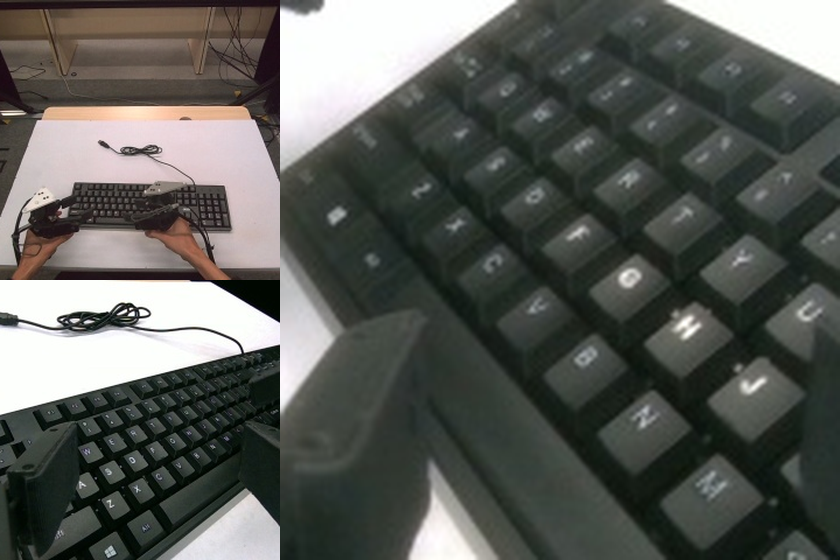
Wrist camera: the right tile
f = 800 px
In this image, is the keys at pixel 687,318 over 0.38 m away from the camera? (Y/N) N
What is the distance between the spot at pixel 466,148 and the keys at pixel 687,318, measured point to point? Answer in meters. 0.086
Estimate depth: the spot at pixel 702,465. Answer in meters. 0.141
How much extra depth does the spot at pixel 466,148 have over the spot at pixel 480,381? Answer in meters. 0.047
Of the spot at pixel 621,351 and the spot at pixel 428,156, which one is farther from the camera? spot at pixel 428,156
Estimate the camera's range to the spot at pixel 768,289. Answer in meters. 0.160
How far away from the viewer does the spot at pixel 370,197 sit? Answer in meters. 0.222
